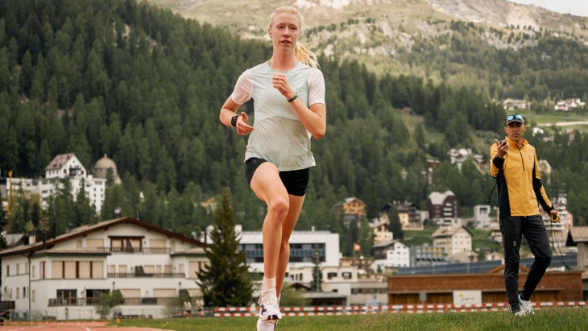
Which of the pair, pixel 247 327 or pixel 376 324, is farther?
pixel 247 327

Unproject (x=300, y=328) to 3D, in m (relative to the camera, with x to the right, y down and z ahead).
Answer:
(0.10, 2.34, 16.16)

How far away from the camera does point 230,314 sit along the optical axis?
2044 inches

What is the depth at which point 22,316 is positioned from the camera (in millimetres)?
74250

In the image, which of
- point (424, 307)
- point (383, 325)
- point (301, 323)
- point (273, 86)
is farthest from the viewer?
point (424, 307)

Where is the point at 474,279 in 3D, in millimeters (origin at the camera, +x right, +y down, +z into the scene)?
(12824, 8111, 79750)

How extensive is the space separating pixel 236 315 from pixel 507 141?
37.9 m

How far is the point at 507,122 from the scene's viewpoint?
48.7 ft

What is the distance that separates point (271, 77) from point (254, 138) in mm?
644

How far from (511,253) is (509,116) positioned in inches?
72.2

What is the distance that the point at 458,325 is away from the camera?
12.6 m

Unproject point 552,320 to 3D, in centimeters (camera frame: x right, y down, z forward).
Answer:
(287, 173, 1252)

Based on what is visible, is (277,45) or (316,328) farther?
(316,328)

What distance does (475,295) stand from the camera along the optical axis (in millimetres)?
79438

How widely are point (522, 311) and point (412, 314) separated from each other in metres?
2.69

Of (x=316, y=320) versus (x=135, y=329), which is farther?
(x=316, y=320)

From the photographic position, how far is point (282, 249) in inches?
461

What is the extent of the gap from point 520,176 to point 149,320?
26.9 meters

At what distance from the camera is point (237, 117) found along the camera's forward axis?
37.4ft

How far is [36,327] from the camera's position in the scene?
15445 millimetres

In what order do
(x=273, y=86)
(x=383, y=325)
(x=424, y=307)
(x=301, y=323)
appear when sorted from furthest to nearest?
(x=424, y=307), (x=301, y=323), (x=383, y=325), (x=273, y=86)

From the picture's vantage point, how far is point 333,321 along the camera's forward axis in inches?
797

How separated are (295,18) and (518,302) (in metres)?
5.82
